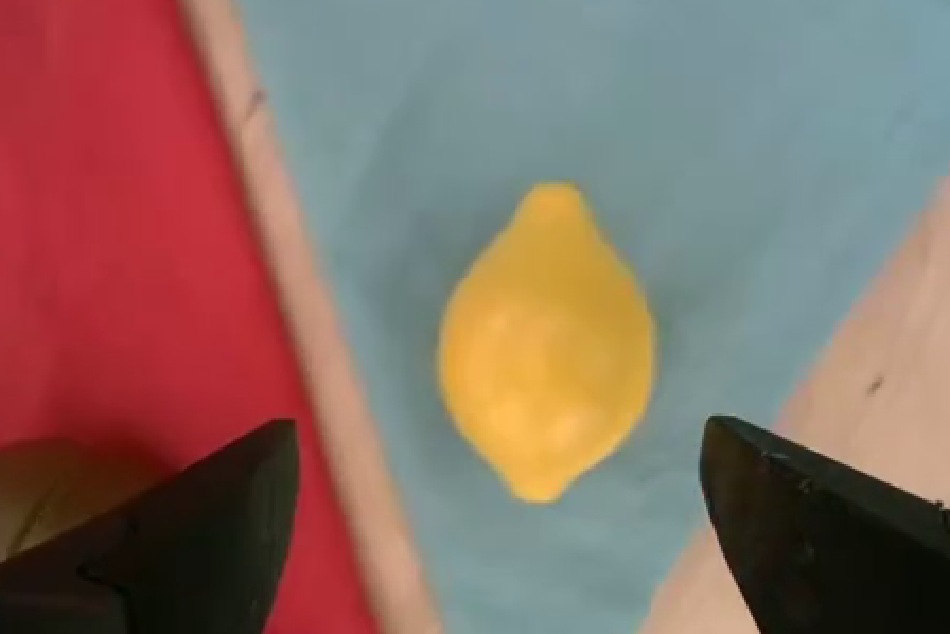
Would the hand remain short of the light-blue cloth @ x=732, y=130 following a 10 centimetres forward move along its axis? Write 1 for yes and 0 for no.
0
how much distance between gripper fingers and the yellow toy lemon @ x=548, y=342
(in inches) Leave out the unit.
1.1
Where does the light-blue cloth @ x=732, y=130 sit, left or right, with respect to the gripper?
right
